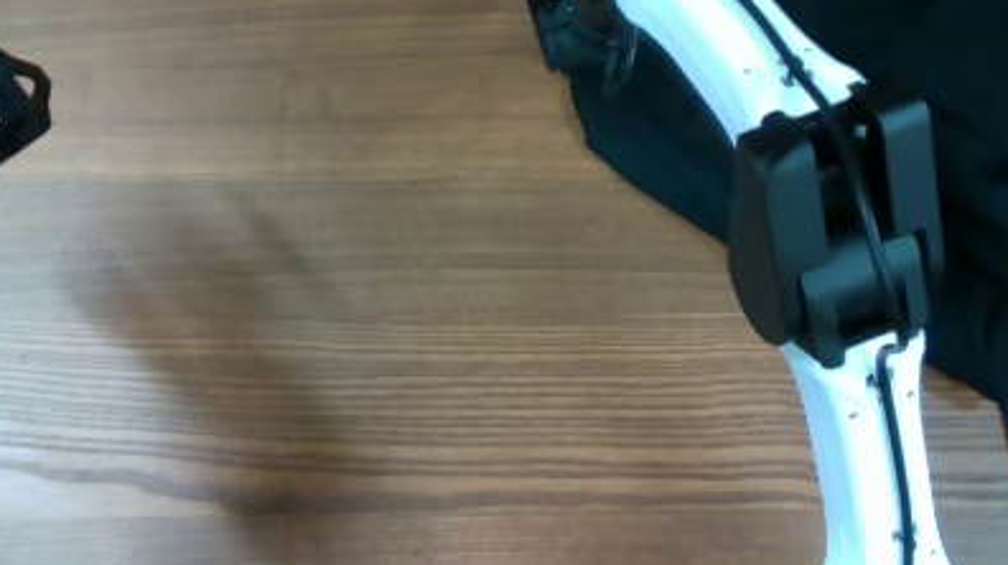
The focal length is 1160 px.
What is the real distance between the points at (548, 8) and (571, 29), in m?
0.025
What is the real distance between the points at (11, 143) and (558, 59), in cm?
39.8
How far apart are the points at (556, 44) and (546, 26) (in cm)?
1.6
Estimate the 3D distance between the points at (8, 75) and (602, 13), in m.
0.386
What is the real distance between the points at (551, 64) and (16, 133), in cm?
38.8
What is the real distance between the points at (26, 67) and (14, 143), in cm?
6.5
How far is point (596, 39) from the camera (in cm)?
86.1
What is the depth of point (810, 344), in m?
0.600
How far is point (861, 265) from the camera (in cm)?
58.5
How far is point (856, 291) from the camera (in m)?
0.587
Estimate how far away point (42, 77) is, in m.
0.752
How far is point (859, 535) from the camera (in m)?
0.654
